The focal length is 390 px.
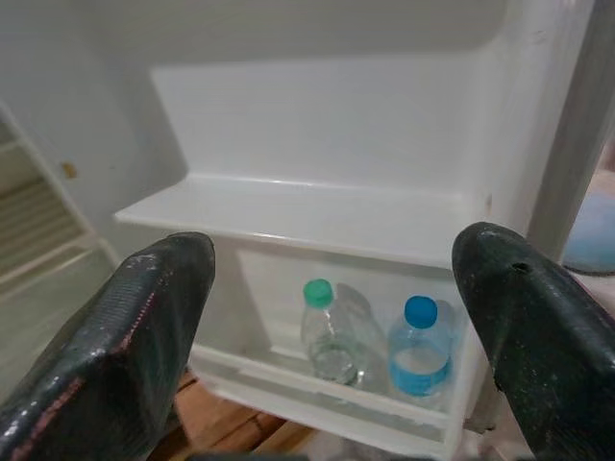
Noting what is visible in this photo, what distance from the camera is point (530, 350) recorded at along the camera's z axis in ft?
0.23

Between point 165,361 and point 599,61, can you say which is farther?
point 599,61

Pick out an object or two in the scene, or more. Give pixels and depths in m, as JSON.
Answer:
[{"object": "blue cap", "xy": [421, 311], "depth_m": 0.341}, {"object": "green cap", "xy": [318, 293], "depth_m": 0.393}]

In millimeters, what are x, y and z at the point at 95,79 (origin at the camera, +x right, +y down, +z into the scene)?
(-195, -134, 343)

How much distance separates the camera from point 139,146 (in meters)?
0.39

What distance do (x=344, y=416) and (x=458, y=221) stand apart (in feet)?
1.03

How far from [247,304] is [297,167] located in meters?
0.21

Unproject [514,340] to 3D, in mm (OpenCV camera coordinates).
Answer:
(40, 22, 75)

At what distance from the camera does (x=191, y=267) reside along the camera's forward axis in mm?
85

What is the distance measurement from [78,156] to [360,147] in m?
0.26

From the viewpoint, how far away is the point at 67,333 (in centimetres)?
6.1

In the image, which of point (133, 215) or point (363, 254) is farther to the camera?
point (133, 215)

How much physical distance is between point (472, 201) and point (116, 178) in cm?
33.0

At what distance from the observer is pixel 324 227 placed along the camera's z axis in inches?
12.20

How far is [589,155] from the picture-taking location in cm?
17.8

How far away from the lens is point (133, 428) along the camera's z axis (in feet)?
0.21

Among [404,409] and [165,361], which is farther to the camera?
[404,409]

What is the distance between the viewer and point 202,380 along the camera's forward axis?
54.3 centimetres
